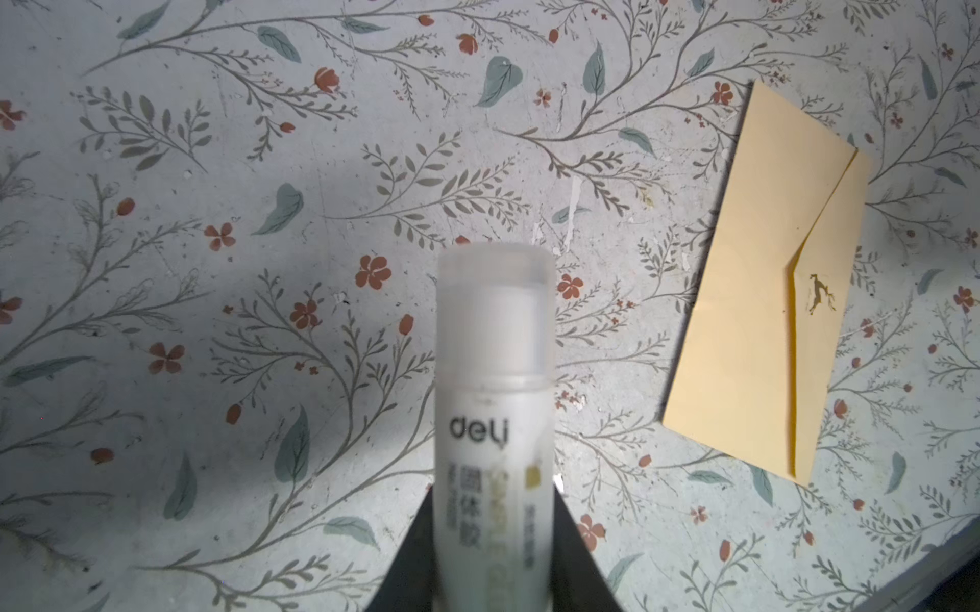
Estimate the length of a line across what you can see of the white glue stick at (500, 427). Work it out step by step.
Physical size ≈ 2.2 cm
Edge pixels: (434, 427), (553, 427)
Size in the image = 553 - 434 = 119 px
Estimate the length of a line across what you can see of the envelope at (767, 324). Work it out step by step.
Physical size ≈ 22.0 cm
Edge pixels: (731, 456), (822, 125)
Size in the image = sqrt((822 - 731)^2 + (456 - 125)^2) = 343 px
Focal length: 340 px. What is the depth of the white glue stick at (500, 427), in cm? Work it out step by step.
Distance from the camera = focal length * physical size / size in the image = 340 * 2.2 / 119 = 6.3 cm
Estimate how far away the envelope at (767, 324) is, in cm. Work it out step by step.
Distance from the camera = focal length * physical size / size in the image = 340 * 22.0 / 343 = 21.8 cm
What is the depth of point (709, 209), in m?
0.214
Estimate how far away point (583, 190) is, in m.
0.197
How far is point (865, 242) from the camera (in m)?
0.239
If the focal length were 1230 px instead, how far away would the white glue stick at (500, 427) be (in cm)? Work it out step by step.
Distance from the camera = focal length * physical size / size in the image = 1230 * 2.2 / 119 = 22.7 cm
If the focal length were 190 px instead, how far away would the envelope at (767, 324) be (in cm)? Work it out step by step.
Distance from the camera = focal length * physical size / size in the image = 190 * 22.0 / 343 = 12.2 cm
